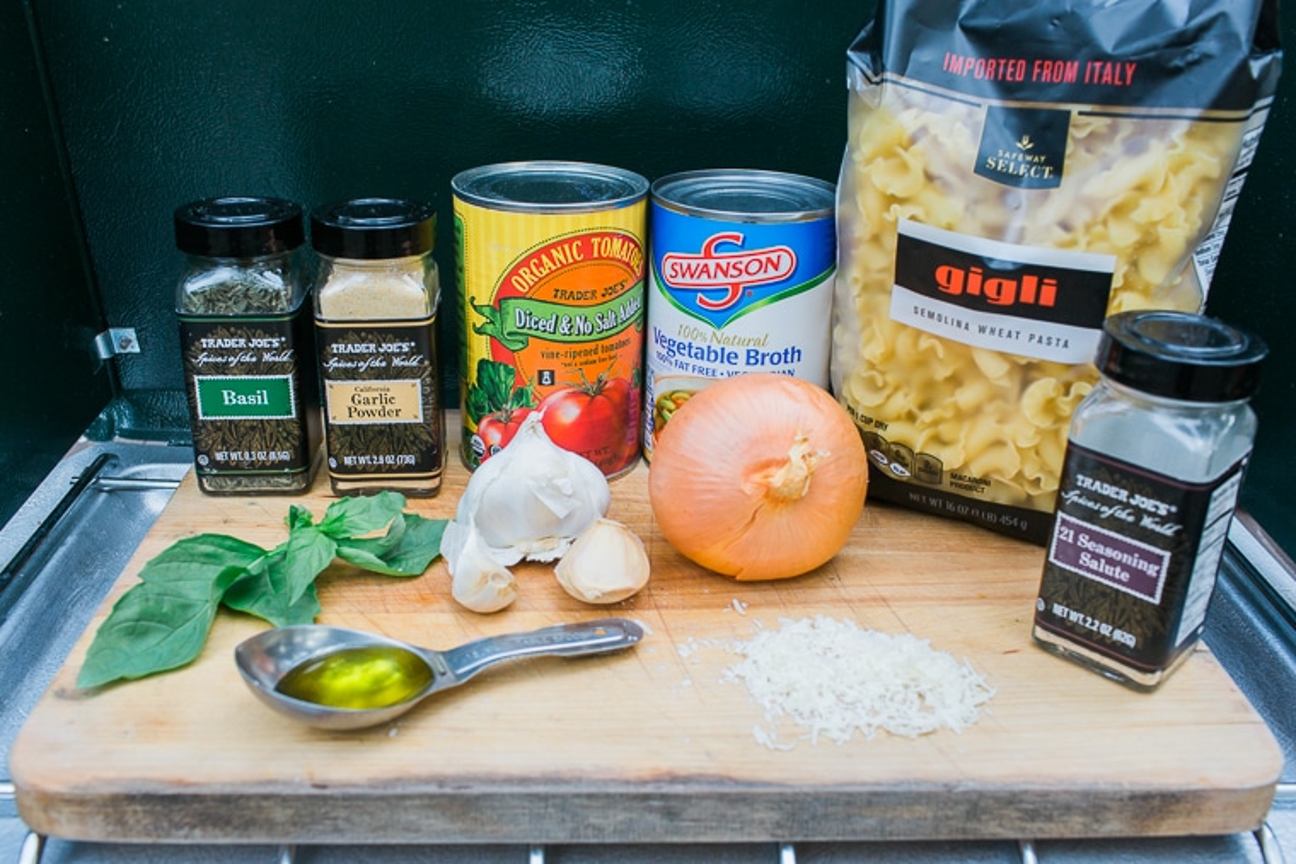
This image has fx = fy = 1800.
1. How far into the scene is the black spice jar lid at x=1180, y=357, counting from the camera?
Approx. 51.1 cm.
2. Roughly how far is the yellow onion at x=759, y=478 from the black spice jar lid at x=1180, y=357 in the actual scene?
Approx. 14.4 cm.
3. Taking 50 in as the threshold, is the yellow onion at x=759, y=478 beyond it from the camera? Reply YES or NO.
NO.
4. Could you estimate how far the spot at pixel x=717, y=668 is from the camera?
Approx. 56.1 cm.
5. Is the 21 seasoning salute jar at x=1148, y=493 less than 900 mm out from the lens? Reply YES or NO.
YES.
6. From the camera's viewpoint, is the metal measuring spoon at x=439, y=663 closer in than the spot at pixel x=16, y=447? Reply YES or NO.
YES.
